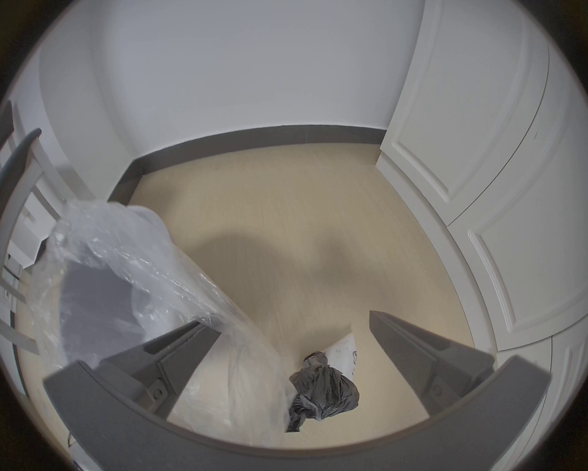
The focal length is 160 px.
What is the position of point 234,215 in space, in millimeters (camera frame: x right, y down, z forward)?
(-172, -60, 439)

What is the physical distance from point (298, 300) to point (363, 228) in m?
0.277

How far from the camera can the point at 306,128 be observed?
61.6cm

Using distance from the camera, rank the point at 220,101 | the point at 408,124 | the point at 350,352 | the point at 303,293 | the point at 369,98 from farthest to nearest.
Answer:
1. the point at 369,98
2. the point at 220,101
3. the point at 408,124
4. the point at 303,293
5. the point at 350,352

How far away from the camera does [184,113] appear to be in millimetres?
422

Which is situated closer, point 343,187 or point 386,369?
point 386,369

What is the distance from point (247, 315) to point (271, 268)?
11.7cm

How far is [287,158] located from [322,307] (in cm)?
55.6

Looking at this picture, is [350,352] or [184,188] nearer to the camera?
[350,352]

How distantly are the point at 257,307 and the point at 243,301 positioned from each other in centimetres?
3.3

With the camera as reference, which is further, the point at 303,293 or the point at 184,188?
the point at 184,188

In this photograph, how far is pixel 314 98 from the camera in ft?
1.671

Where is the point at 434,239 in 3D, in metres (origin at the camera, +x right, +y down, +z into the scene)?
(0.455, 0.012, 0.406)

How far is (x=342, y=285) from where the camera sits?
0.348 m

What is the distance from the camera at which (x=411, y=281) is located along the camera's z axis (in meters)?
0.354

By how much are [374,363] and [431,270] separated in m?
0.315

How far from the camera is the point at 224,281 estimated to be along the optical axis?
0.337m

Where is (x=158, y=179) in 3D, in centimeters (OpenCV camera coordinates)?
(-58.1, -24.2, 52.5)

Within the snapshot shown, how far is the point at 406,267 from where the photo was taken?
0.376m

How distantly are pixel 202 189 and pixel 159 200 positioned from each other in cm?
18.3

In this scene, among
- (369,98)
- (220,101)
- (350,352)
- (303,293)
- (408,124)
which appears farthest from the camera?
(369,98)

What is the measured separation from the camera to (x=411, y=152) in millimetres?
415

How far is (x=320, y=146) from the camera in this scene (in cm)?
68.0
